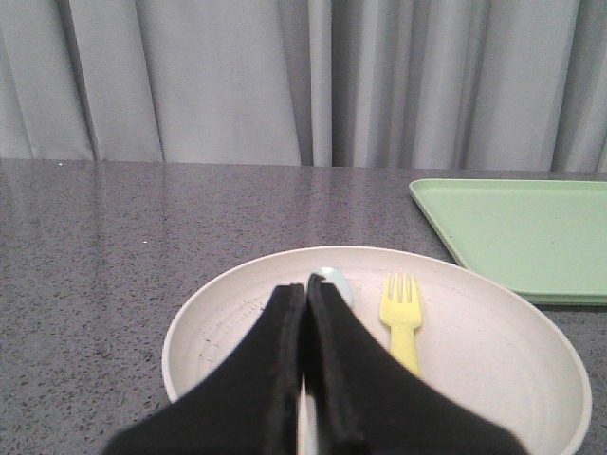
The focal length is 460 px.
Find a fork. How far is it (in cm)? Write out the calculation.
Location: (402, 317)
Endpoints: (383, 324), (421, 324)
Size in the image = 421 - 383 = 38 px
True size ~ 2.3 cm
Depth = focal length * true size / size in the image = 460 * 2.3 / 38 = 27.8 cm
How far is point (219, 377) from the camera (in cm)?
7.4
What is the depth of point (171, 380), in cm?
20.1
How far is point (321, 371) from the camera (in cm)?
8.5
